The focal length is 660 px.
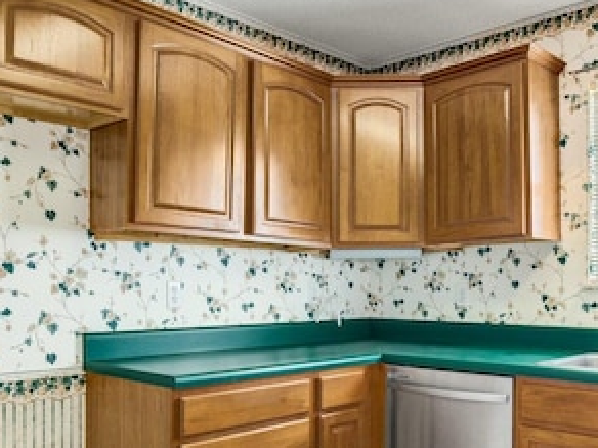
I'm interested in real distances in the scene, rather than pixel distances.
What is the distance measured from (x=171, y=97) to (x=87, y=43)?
0.34 m

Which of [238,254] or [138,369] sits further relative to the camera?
[238,254]

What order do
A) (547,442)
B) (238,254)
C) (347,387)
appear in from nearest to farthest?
(547,442), (347,387), (238,254)

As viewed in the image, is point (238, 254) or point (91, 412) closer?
point (91, 412)

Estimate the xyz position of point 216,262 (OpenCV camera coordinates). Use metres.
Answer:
(-0.37, 0.18, 3.03)

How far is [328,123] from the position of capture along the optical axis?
313 cm

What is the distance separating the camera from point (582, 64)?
2.88 m

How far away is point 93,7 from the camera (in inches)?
92.9

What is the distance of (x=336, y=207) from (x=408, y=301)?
772 millimetres

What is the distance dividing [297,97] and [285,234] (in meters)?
0.61

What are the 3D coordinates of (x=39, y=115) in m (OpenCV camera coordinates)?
(-0.90, -0.37, 2.48)

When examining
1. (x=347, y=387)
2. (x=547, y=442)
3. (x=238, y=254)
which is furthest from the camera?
(x=238, y=254)

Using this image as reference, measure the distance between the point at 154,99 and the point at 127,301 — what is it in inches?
31.7

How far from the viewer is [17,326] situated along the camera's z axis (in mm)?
2415

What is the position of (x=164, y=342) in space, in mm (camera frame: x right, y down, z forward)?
(-548, 500, 2769)

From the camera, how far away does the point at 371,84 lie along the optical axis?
10.4 feet

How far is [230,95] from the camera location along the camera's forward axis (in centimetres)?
276

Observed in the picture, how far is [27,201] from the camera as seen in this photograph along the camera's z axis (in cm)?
249

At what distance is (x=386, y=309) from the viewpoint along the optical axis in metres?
3.63

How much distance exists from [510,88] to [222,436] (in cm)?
185

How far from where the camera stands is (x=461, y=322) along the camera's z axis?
3.24 m

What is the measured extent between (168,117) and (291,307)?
3.97ft
